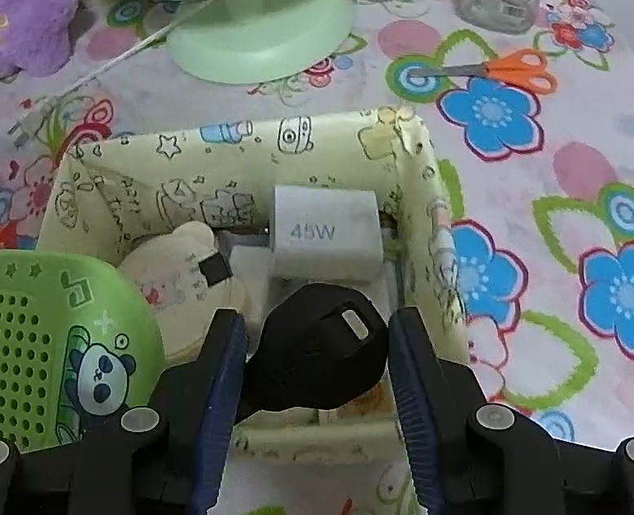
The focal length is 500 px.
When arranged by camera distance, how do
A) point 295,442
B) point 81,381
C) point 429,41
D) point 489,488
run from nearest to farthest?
point 489,488, point 81,381, point 295,442, point 429,41

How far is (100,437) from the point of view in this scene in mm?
75

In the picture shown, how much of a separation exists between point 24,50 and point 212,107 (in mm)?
212

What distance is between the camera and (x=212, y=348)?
10.4 centimetres

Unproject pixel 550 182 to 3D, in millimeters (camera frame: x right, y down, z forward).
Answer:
(167, -50, 328)

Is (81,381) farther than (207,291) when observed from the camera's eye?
No

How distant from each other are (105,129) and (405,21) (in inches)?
11.22

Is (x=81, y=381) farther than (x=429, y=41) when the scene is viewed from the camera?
No

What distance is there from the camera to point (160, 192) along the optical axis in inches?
10.62

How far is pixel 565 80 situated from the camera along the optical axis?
14.66 inches

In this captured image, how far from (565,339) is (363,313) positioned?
212 millimetres

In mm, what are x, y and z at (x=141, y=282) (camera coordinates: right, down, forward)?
(-96, 15, 263)

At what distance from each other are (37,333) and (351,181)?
0.629ft

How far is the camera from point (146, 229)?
308 mm

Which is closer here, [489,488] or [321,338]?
[489,488]

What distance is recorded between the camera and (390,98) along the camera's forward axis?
374 millimetres

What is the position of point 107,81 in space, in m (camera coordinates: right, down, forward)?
(-0.195, -0.158, 0.413)

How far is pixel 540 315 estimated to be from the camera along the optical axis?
287 millimetres

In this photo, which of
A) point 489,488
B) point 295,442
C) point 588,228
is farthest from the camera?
point 588,228

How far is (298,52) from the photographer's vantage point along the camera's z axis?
39.0 cm

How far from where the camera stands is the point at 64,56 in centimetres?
42.5

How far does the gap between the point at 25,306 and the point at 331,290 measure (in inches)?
3.28

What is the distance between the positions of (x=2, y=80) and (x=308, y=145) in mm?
404
